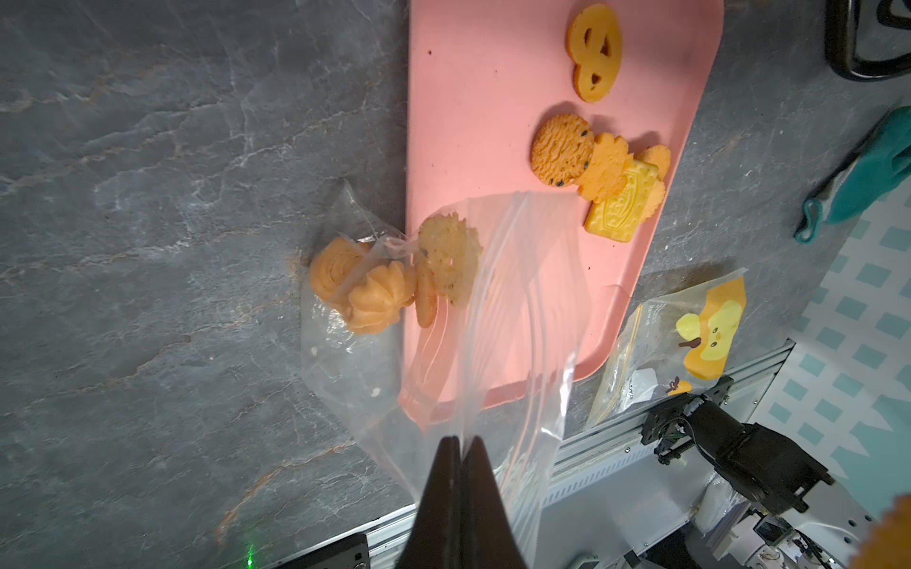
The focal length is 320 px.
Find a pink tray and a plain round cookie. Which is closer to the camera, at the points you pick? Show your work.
Pink tray: pixel (491, 66), depth ≈ 17.6 cm
Plain round cookie: pixel (564, 139), depth ≈ 20.1 cm
Compare the depths: 17.6 < 20.1
Closer to the camera: pink tray
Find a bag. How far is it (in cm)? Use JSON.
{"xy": [377, 388], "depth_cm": 24.1}
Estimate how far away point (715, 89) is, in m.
0.26
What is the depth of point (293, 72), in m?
0.14
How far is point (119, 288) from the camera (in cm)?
15.1
